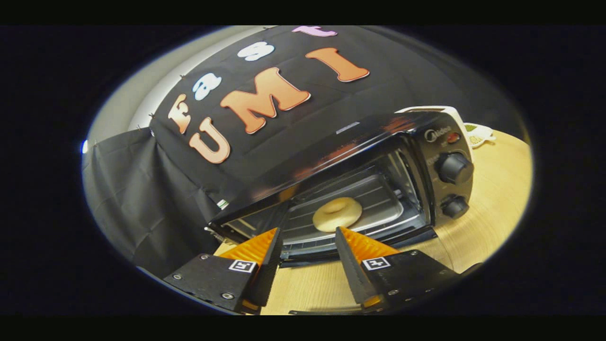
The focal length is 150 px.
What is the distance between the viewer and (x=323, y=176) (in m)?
0.114

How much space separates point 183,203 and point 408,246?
120.2cm

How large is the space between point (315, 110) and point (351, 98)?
162 millimetres

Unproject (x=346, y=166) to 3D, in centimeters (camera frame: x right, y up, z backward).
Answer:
(2.8, 0.6, -10.7)

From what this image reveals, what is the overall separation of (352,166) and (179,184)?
1181 mm

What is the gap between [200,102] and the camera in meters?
0.571

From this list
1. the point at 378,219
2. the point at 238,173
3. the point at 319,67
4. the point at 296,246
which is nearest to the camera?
the point at 378,219

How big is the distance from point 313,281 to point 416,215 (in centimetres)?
20.9

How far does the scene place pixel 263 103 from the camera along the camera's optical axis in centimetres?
56.4

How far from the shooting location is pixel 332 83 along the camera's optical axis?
501mm

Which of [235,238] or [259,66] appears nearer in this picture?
[235,238]

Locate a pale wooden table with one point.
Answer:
[492,213]

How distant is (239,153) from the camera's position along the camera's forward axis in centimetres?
69.8

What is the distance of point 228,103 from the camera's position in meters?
0.564

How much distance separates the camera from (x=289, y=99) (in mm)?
547

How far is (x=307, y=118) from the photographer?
0.587m

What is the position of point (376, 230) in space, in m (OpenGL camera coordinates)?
(0.088, -0.083, -0.167)

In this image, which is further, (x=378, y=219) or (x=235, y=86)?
(x=235, y=86)
